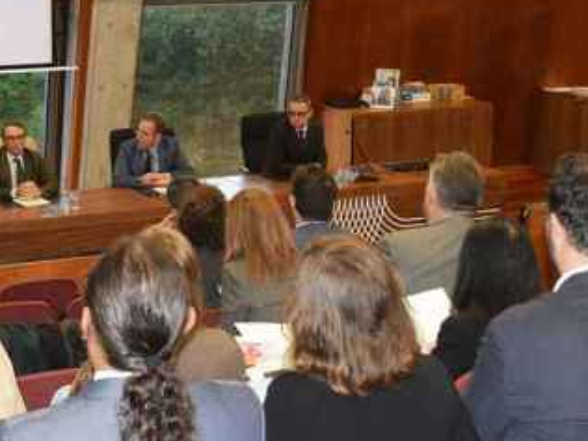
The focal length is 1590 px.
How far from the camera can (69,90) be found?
1226cm

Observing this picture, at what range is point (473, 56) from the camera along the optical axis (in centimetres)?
1494

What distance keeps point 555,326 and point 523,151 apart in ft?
38.2

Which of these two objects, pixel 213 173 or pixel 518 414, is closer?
pixel 518 414

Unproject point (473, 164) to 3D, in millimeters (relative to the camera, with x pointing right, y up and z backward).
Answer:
(681, 214, -6058)

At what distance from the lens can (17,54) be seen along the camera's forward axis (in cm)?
1177

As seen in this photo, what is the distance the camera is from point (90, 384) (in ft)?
11.2

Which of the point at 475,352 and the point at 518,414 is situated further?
the point at 475,352

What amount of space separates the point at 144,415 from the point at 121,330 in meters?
0.19

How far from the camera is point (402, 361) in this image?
3778mm

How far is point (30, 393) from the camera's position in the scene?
530 centimetres

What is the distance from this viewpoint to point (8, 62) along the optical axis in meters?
11.7

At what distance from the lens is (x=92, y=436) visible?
3366 millimetres

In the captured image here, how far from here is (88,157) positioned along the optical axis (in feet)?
40.6

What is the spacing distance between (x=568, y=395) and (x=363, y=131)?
30.7 ft

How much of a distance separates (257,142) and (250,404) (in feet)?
26.9

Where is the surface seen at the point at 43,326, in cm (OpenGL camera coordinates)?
(-97, -41, -615)

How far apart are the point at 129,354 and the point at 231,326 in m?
2.17

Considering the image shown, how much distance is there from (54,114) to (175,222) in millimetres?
5797

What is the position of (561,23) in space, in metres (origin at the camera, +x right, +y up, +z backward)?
(2.59, 1.92, -15.43)

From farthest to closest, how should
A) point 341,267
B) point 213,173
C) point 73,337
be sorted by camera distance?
1. point 213,173
2. point 73,337
3. point 341,267

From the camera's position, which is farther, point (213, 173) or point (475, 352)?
point (213, 173)

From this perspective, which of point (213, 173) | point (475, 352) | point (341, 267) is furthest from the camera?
point (213, 173)
